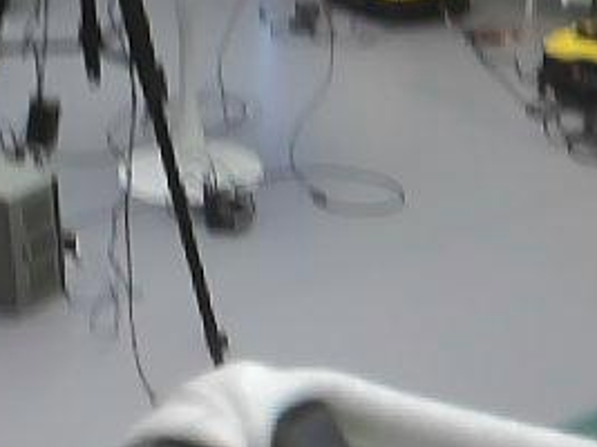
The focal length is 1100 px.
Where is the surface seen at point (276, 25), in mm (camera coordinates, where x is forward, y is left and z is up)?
(5073, 103, 916)

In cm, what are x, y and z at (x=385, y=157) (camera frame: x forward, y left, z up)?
(377.3, -29.7, 22.6)

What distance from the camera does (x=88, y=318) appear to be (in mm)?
2840

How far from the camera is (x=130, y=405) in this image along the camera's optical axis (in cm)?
251.1

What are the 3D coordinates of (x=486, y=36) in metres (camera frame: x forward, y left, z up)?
(4.995, -0.843, 0.843)

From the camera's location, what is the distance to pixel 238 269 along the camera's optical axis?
3.068 meters

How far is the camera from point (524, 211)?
340.0 centimetres

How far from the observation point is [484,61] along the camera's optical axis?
4.692 meters

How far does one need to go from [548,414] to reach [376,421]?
2.471 metres

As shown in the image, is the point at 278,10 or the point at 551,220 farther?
the point at 278,10

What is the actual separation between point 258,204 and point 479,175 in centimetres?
75.0

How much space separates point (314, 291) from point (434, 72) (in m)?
1.867

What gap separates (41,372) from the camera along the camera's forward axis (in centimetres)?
262.8

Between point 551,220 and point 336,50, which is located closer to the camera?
point 551,220

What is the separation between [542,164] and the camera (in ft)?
12.257

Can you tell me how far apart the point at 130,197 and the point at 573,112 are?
5.738 ft

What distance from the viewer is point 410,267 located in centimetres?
307.6

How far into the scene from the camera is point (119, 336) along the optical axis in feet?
9.073

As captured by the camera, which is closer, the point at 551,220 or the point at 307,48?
the point at 551,220

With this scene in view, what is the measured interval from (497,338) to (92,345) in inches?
39.44

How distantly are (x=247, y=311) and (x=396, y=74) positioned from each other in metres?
1.936
